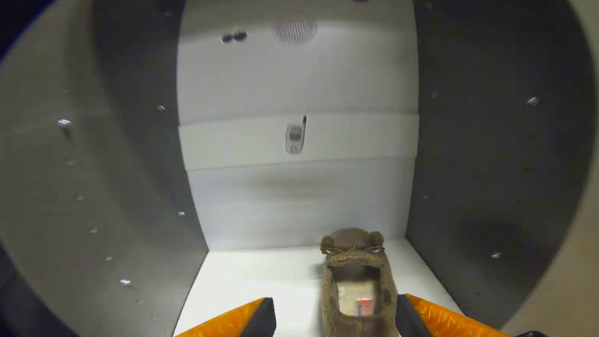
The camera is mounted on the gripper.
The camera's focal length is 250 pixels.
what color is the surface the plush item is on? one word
White
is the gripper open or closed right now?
Open
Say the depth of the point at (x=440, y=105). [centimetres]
26.4 cm.
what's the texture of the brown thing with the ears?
Fuzzy, like plush
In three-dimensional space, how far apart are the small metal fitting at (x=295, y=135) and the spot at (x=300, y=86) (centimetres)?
That's roughly 7.7 cm.
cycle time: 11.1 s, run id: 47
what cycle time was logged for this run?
The logged cycle time was 11.1 s.
